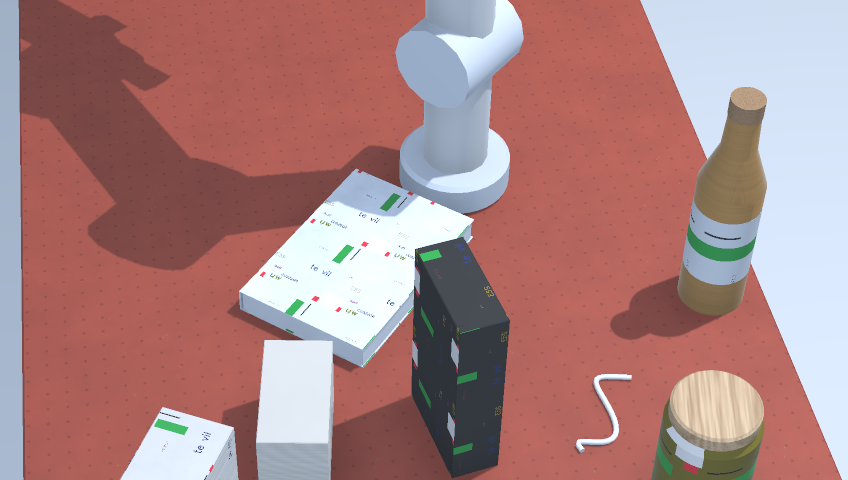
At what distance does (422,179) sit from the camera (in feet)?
5.424

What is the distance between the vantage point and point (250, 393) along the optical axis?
59.32 inches

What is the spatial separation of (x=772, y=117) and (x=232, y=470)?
1818 mm

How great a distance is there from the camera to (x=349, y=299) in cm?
155.5

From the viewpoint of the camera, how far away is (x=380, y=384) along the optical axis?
1517 mm

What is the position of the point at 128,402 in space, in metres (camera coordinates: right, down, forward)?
(-0.253, 0.139, 1.497)

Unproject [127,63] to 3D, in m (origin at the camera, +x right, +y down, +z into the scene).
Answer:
(-0.308, -0.184, 1.820)

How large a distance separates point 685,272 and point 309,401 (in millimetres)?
380

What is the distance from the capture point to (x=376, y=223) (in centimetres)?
162.5

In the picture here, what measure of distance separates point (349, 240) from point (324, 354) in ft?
0.623

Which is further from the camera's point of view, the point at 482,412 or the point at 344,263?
the point at 344,263

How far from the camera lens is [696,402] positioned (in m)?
1.349

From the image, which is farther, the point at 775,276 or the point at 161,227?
the point at 775,276

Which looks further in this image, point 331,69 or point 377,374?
point 331,69

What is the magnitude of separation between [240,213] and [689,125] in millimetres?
464

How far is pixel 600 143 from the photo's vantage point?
1747 millimetres

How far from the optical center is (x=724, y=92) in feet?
9.540
